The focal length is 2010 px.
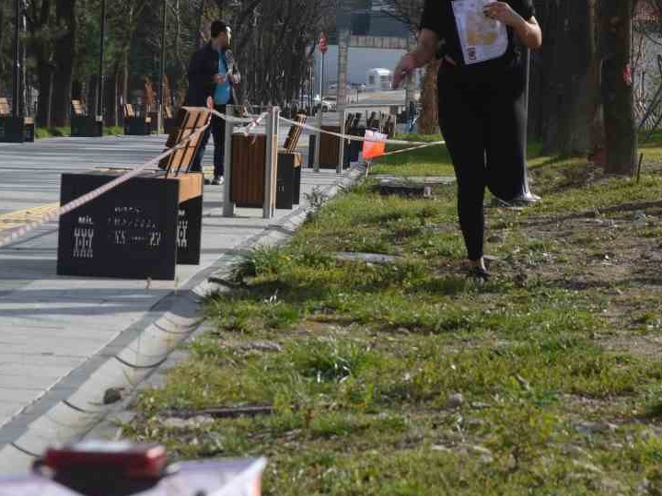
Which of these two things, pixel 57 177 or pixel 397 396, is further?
pixel 57 177

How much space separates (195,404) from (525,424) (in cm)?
124

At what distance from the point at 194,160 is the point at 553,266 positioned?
9.38 feet

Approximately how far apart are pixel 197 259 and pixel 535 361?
183 inches

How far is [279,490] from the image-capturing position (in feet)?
18.9

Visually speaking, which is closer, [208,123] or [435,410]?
[435,410]

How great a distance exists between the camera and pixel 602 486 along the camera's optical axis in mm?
5867

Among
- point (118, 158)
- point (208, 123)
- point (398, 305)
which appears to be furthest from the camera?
point (118, 158)

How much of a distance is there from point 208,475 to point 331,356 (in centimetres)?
513

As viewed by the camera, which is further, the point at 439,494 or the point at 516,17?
the point at 516,17

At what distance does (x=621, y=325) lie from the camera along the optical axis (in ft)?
33.3

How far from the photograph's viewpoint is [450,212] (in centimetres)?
1906

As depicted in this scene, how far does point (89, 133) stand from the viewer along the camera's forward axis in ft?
204

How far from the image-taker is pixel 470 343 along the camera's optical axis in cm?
923

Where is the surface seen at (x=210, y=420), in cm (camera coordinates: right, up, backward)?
(-42, -61, -706)

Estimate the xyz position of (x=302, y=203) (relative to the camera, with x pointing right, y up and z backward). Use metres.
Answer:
(-0.30, 0.47, -21.42)

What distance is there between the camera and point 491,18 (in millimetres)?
11397

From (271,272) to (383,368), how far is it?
12.9ft

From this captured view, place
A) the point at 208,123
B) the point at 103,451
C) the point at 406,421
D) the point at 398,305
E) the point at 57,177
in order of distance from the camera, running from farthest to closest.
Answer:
the point at 57,177 → the point at 208,123 → the point at 398,305 → the point at 406,421 → the point at 103,451

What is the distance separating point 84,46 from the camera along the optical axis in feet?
247

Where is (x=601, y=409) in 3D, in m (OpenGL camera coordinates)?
(0.99, -0.59, -7.40)

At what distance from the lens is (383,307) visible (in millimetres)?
10554

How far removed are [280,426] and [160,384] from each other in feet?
3.88
